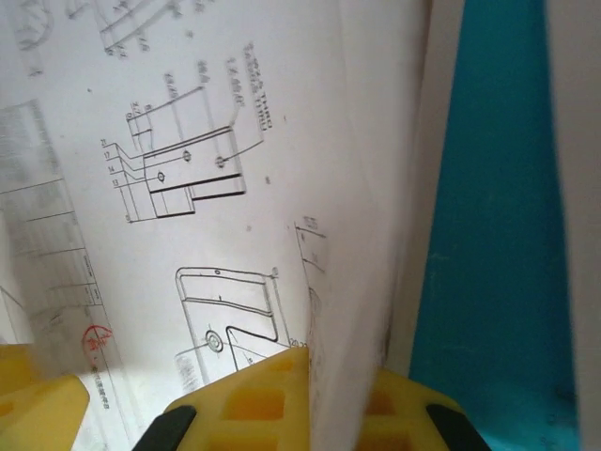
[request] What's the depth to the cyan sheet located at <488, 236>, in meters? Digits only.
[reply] 0.073
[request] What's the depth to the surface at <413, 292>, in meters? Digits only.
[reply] 0.085
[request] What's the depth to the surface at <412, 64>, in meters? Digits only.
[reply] 0.071
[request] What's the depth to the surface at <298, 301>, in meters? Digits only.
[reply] 0.101
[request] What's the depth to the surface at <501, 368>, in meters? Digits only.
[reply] 0.078
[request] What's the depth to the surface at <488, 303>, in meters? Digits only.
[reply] 0.077
